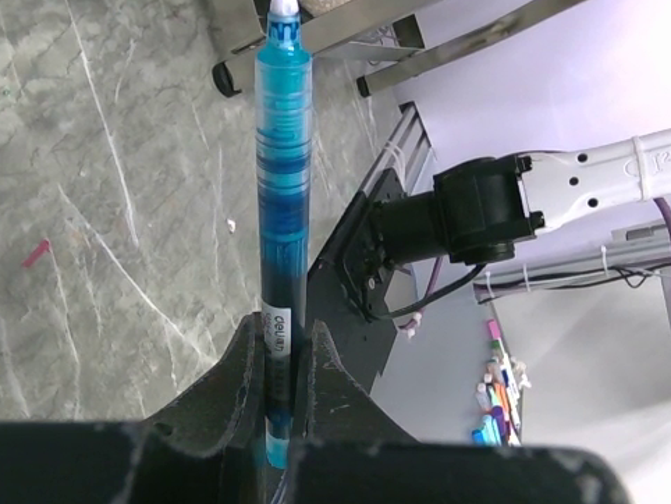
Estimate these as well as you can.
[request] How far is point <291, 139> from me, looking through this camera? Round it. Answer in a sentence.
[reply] I'd say 0.09 metres.
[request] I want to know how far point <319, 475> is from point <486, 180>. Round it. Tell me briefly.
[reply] Estimated: 0.44 metres.
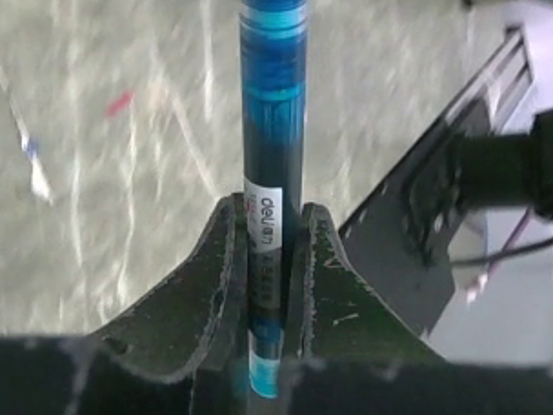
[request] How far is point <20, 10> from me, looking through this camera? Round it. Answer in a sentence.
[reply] I'd say 0.25 metres.
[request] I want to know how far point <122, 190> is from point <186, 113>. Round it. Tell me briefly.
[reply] Estimated: 0.05 metres.
